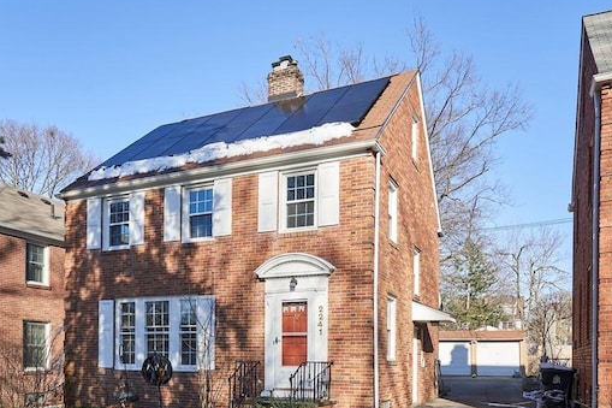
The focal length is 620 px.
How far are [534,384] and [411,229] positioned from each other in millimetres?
9924

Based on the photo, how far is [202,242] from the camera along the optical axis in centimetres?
1407

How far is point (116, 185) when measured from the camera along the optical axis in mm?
15188

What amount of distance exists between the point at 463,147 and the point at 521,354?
11.4 meters

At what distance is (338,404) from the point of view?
11.9m

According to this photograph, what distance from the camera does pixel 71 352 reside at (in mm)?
15519

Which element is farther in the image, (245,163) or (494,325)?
(494,325)

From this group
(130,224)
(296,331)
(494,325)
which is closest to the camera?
(296,331)

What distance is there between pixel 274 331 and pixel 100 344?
4.91m

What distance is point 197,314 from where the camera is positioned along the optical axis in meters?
13.7

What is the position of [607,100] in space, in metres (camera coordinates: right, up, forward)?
(5.16, 1.77, 10.82)

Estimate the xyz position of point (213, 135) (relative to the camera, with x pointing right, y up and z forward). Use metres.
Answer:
(-2.44, 1.80, 16.32)

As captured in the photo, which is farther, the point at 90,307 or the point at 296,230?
the point at 90,307

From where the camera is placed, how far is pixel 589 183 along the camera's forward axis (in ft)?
42.0

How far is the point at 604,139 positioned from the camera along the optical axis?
10.8 metres

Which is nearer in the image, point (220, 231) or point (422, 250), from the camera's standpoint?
point (220, 231)

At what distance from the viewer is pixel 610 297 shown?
10.3 metres

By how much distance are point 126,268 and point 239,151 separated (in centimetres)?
408

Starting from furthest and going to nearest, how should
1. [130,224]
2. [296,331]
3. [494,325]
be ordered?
[494,325] → [130,224] → [296,331]

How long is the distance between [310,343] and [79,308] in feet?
21.8

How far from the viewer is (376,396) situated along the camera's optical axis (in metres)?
11.8

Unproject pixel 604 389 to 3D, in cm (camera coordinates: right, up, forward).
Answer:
(480, -299, 1008)

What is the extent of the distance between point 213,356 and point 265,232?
293cm
